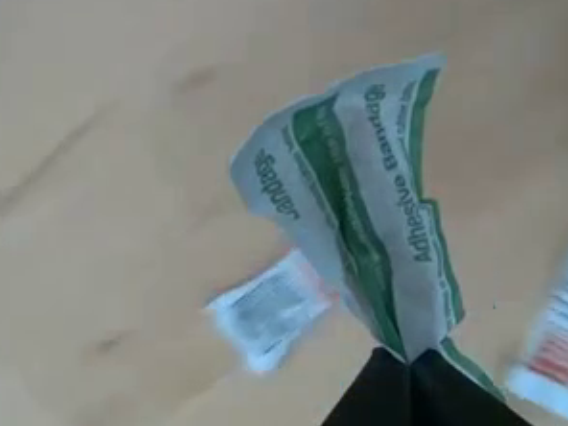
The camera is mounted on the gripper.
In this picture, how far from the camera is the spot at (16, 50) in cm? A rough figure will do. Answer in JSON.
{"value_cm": 19}
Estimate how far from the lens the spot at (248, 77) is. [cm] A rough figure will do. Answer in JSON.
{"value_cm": 19}
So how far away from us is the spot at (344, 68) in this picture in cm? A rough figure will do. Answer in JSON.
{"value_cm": 18}
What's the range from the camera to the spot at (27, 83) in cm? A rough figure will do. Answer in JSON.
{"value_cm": 20}
